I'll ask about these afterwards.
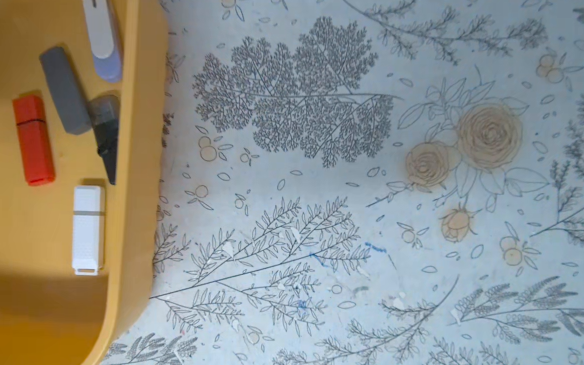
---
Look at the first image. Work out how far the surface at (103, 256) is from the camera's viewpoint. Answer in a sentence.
The surface at (103, 256) sits about 22.0 cm away.
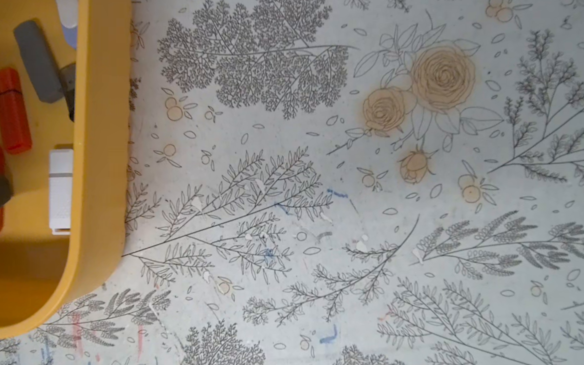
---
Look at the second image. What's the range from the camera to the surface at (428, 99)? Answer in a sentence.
Its depth is about 22.6 cm.
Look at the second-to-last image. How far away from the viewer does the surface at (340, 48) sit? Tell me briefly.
23.0 cm from the camera.
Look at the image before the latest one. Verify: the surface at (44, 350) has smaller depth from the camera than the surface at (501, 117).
Yes.
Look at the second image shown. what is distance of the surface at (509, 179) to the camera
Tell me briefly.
Approximately 21.6 cm.
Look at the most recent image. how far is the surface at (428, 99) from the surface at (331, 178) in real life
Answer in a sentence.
My estimate is 7.8 cm.
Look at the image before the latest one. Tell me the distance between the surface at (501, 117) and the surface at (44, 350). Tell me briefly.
30.9 cm
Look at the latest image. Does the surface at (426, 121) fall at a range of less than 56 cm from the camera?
Yes.
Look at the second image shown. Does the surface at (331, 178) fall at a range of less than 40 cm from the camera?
Yes.
